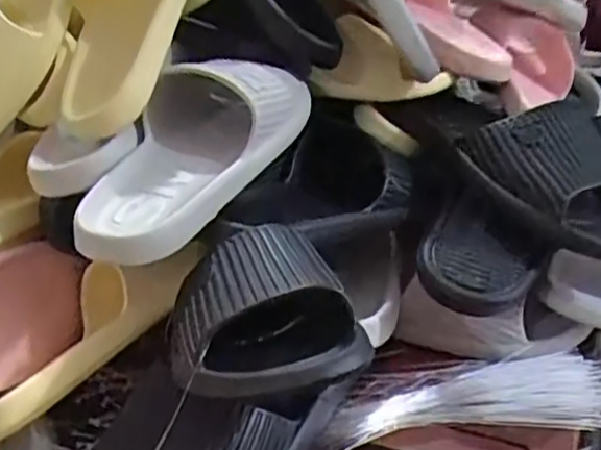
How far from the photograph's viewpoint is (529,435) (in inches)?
18.77

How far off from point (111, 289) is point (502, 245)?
30.7 centimetres

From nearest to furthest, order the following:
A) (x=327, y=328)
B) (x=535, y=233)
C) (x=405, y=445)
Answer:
(x=327, y=328) < (x=405, y=445) < (x=535, y=233)

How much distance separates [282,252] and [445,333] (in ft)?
0.621

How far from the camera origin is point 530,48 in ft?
2.699

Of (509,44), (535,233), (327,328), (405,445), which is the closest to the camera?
(327,328)

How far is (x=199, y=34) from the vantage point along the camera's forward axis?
624mm

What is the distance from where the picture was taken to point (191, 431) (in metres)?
0.426

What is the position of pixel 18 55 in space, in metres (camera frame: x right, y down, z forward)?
(-0.227, -0.136, 0.549)

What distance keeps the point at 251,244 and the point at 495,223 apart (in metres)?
0.199

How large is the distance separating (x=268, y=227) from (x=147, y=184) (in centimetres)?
9.9

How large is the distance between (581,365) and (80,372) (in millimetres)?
373

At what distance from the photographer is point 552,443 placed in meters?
0.467

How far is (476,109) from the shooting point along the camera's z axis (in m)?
0.677

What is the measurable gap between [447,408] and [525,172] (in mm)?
185

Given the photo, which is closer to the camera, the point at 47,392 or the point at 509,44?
the point at 47,392

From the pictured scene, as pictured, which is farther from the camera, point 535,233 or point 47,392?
point 535,233

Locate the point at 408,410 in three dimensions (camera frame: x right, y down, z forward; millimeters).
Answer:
(77, 132, 489)

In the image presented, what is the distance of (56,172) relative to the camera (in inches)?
19.97

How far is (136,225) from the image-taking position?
1.492ft

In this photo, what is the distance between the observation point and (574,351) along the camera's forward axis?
54.1 cm

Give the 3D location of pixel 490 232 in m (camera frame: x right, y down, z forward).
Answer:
(0.146, 0.006, 0.530)

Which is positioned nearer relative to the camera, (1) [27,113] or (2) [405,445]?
(2) [405,445]
